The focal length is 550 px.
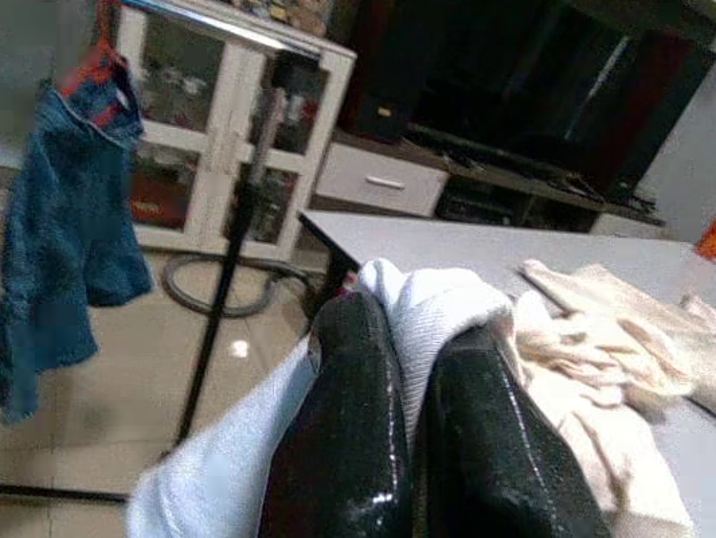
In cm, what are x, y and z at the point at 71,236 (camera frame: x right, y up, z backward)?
(-34.8, 4.0, -66.0)

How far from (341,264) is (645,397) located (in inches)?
16.23

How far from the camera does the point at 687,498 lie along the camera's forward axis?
476mm

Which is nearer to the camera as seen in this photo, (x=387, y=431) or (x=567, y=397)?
(x=387, y=431)

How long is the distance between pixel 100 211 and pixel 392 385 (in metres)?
0.719

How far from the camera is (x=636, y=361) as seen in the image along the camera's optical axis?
561mm

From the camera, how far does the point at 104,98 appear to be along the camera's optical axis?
632mm

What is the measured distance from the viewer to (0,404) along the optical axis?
71.5 centimetres

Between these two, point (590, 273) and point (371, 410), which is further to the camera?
point (590, 273)

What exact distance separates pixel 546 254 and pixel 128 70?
2.371ft

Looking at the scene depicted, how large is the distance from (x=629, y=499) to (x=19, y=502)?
38.47 inches

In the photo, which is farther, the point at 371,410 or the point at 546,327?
the point at 546,327

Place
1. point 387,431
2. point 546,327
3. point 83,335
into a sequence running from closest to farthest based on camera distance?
point 387,431
point 546,327
point 83,335

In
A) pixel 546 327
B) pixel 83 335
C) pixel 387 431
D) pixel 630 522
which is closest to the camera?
pixel 387 431

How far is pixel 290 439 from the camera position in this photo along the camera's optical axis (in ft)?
0.208

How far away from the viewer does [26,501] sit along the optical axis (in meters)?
0.942

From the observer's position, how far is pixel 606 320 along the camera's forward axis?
593 mm

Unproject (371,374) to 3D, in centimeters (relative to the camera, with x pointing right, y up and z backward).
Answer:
(0.2, -1.3, -6.7)

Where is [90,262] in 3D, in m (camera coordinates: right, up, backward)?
(-0.363, 0.008, -0.736)

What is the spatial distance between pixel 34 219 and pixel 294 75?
34.5 centimetres

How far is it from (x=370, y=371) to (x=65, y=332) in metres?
0.762

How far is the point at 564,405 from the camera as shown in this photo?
50.3 cm

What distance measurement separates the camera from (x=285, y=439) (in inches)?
2.52
